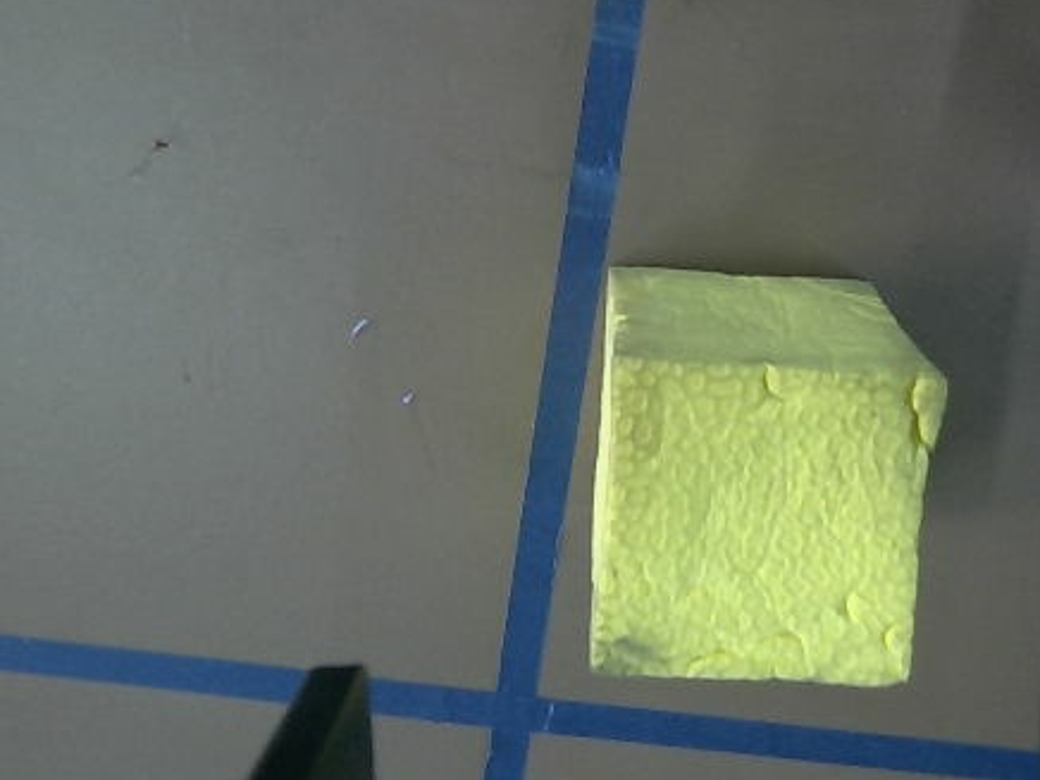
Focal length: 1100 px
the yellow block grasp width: 5.6 cm.
